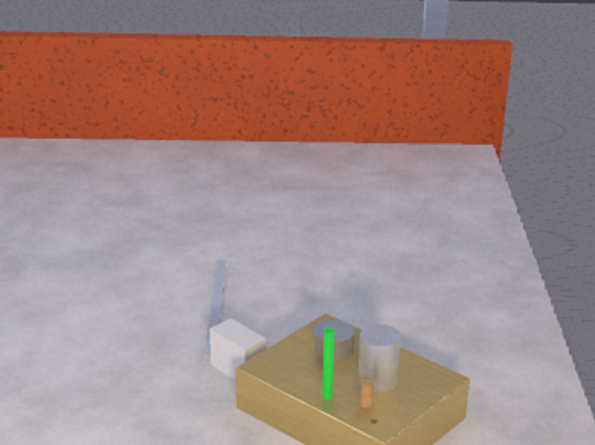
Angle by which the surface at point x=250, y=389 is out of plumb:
0°
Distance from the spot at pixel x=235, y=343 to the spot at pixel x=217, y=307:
0.129 m
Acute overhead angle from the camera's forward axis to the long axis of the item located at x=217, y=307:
0°
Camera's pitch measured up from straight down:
63°
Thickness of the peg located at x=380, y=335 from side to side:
0.034 m
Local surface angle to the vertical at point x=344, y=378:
90°
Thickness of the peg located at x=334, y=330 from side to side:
0.036 m
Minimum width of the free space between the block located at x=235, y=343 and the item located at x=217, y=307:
0.005 m
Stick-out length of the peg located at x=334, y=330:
0.019 m
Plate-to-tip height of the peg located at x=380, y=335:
0.046 m
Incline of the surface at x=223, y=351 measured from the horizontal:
90°
